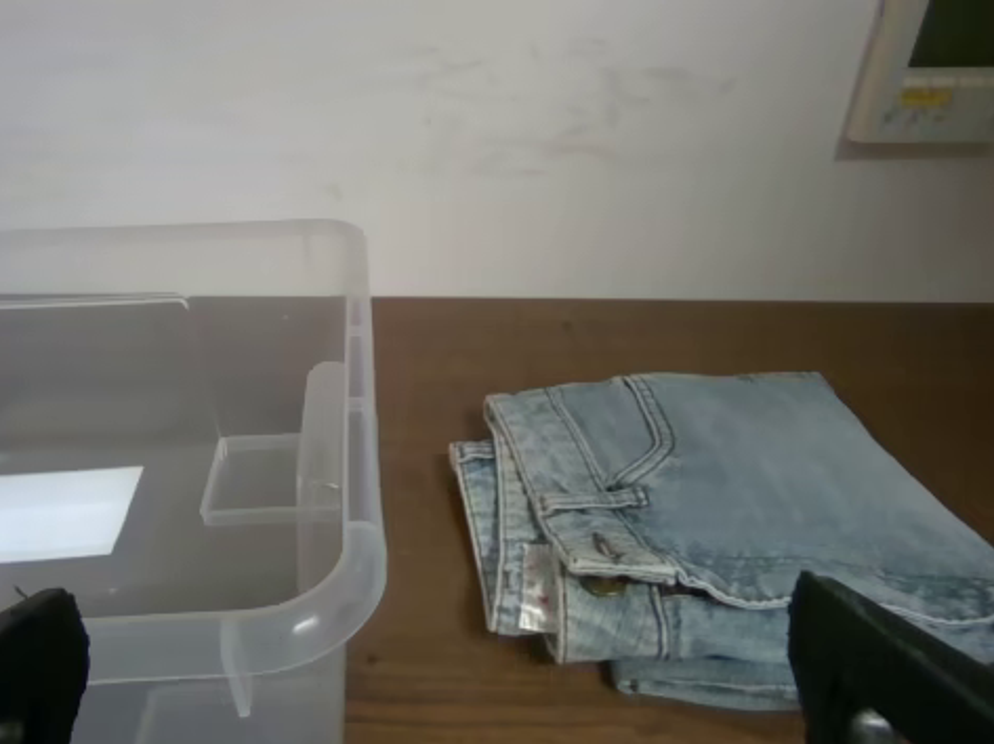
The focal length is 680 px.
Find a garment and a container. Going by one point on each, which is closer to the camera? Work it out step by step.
Garment: at (696, 484), depth ≈ 33.1 cm
Container: at (57, 408), depth ≈ 40.3 cm
Comparison: 33.1 < 40.3
Closer: garment
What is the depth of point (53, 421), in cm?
40.8
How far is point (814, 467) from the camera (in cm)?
33.8
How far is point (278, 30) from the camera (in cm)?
53.5
